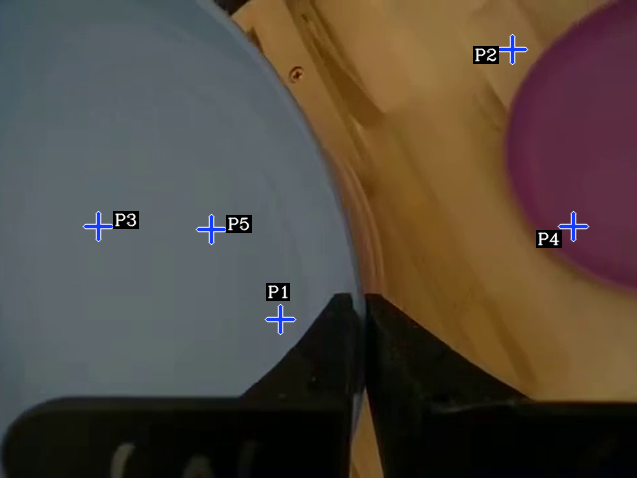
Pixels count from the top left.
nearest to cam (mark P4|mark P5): Mark P5
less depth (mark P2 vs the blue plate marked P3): The blue plate marked P3
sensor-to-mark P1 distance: 0.126 m
